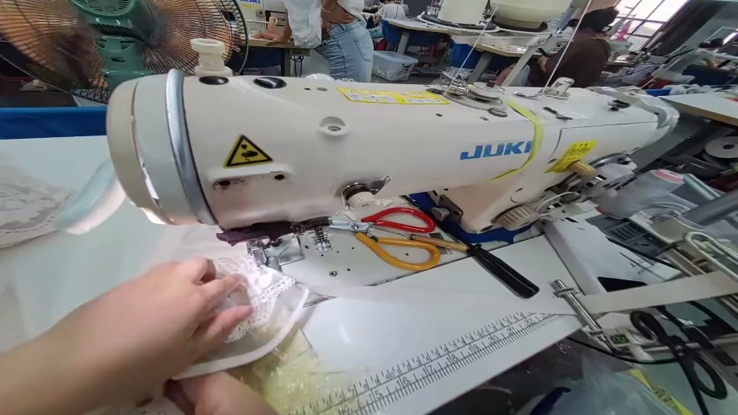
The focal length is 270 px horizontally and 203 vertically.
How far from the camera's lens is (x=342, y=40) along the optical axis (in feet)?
2.964

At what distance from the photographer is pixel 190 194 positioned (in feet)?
0.400

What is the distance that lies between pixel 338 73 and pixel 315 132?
3.702ft

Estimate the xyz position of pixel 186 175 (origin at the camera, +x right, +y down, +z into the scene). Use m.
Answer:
(-0.082, -0.019, 0.114)

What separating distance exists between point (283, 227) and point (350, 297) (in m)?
0.146

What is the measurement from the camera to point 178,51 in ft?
1.712

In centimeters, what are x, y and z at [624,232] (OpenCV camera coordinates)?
(42.6, 5.0, 48.7)

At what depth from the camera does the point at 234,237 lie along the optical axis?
185 millimetres

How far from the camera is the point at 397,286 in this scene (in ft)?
1.047

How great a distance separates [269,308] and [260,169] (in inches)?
8.13

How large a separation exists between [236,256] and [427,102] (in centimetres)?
27.7

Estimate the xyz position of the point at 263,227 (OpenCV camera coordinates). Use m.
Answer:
(-0.075, 0.018, 0.193)

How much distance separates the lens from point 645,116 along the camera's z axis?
27.0cm

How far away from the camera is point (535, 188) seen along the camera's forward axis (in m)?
0.290

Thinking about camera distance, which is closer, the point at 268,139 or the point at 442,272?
the point at 268,139

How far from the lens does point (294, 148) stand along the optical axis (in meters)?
0.128

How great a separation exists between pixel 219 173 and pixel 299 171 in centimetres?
3.8

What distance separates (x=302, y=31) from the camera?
2.914 ft

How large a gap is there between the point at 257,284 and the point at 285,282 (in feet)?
0.097
